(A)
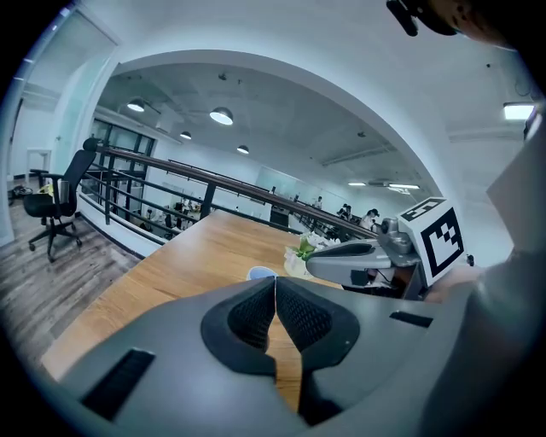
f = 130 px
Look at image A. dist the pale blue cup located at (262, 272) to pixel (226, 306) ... 0.25m.
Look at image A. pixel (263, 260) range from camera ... 0.49m.
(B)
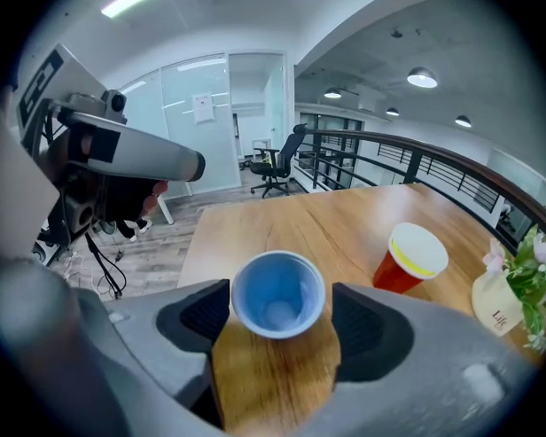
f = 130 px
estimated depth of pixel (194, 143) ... 1.93m.
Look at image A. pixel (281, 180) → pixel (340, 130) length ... 3.28m.
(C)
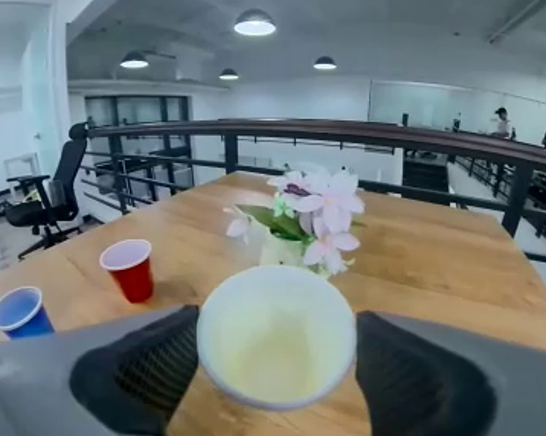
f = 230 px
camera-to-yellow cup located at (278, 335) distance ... 0.10m.
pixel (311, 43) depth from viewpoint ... 4.56m.
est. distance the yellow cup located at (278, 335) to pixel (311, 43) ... 6.19m.
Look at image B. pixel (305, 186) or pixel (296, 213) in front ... Pixel (296, 213).
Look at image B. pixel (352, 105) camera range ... 3.48m.
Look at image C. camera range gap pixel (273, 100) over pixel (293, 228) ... 5.75m.
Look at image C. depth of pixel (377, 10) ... 3.14m.
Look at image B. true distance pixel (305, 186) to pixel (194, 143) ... 2.08m.
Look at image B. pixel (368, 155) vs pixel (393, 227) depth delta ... 4.76m.
